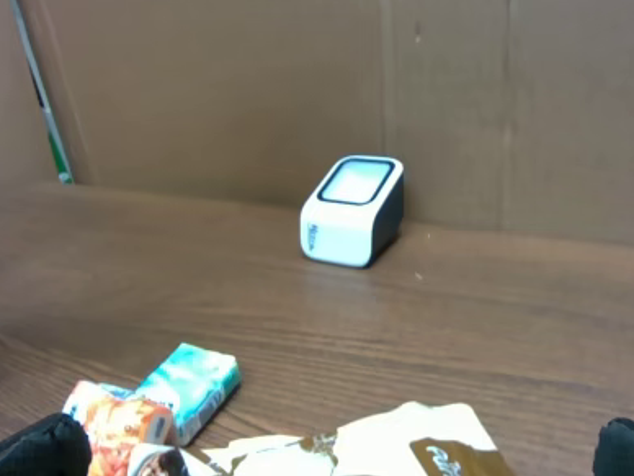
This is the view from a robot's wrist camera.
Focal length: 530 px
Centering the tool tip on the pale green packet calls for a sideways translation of 10.8 centimeters to the left.
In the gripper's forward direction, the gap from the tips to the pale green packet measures 23.2 centimeters.
